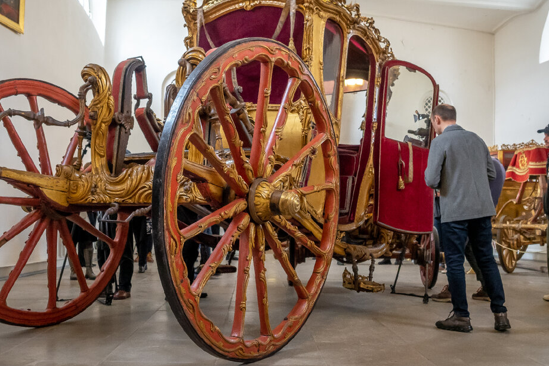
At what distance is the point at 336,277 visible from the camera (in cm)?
658

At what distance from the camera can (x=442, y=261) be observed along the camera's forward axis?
5909 mm

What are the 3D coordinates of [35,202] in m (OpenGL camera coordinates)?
(-1.42, -0.11, -2.96)

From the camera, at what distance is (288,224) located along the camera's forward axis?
2513 millimetres

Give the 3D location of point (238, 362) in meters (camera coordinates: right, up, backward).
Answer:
(-0.16, -0.80, -2.25)

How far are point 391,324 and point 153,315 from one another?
1714mm

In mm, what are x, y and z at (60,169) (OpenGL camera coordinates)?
(-1138, 70, -2643)

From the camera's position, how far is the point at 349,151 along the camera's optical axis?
4.32 m

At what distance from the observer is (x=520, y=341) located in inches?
120

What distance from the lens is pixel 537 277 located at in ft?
22.8

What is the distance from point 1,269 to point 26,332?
3249mm

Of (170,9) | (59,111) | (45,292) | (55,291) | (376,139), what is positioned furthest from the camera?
(170,9)

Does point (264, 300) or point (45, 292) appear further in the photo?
point (45, 292)

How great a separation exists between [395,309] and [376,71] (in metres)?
1.98

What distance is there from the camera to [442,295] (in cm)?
478

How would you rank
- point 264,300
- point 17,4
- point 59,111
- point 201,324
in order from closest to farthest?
point 201,324, point 264,300, point 17,4, point 59,111

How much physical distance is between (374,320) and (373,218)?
0.78 meters

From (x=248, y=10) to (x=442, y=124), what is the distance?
1645 millimetres

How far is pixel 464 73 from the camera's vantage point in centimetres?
1228

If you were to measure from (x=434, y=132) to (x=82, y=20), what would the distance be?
6511 millimetres

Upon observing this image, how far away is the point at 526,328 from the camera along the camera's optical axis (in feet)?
11.3

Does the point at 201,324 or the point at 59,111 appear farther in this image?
the point at 59,111

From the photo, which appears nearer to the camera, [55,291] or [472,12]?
[55,291]
